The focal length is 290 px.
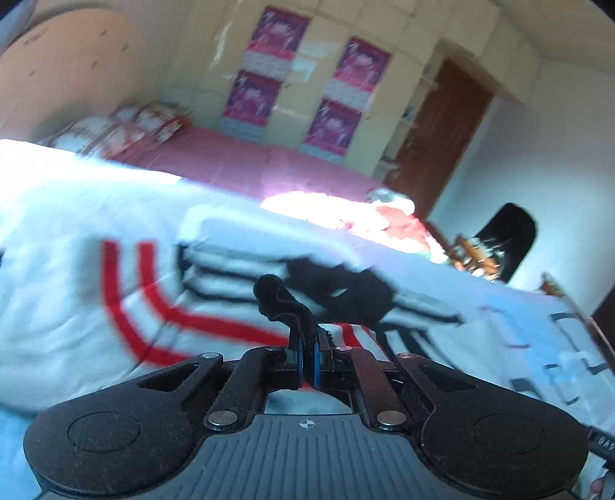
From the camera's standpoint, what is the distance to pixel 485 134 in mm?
2698

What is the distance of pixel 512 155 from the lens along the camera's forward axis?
7.676 ft

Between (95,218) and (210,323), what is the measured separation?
20.6 centimetres

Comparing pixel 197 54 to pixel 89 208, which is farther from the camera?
pixel 197 54

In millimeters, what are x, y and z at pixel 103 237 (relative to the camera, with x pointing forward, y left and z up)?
(234, 204, 29)

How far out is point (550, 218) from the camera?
1.879 metres

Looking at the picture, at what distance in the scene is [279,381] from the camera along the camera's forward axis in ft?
0.302

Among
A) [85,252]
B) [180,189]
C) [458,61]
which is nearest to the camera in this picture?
[85,252]

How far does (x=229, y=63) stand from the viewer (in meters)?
1.858

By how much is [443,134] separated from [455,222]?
3.515 feet

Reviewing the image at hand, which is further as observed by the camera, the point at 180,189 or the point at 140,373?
the point at 180,189

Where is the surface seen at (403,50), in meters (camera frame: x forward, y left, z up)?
(1.872, -0.831, 1.870)

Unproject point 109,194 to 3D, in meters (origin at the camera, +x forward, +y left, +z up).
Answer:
(0.314, 0.268, 0.099)

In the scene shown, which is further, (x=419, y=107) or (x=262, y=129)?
(x=419, y=107)

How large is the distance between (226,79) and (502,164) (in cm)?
286.9

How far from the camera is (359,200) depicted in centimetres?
146.6

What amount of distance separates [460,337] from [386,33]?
2.551 meters

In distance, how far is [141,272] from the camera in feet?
0.794

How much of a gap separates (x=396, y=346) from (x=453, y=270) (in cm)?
33.9

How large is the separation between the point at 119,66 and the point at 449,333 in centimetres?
183.1

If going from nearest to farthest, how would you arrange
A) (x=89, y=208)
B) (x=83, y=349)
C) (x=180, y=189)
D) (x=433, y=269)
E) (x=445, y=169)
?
(x=83, y=349)
(x=89, y=208)
(x=180, y=189)
(x=433, y=269)
(x=445, y=169)

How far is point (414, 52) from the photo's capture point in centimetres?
188.0

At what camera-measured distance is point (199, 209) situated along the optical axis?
36.7cm
